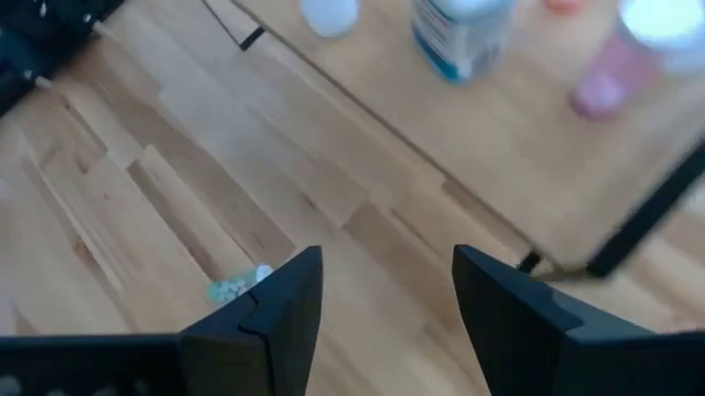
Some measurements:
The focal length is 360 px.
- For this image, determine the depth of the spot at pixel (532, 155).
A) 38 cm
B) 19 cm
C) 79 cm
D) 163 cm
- B) 19 cm
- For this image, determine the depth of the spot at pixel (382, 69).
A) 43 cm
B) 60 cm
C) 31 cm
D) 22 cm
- D) 22 cm
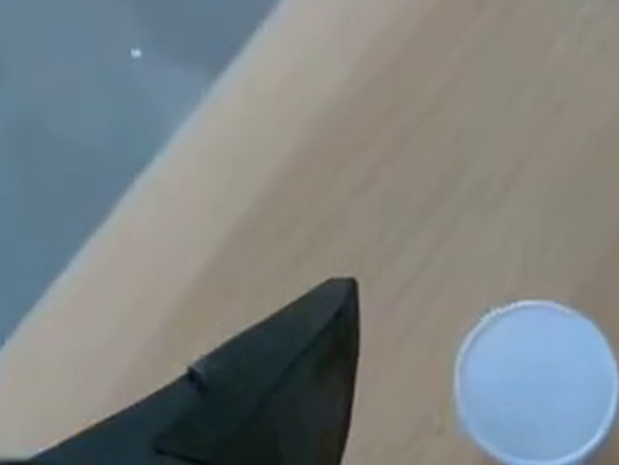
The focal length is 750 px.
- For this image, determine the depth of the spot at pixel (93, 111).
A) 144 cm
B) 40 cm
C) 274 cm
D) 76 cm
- A) 144 cm
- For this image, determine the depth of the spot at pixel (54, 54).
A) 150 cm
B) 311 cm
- A) 150 cm
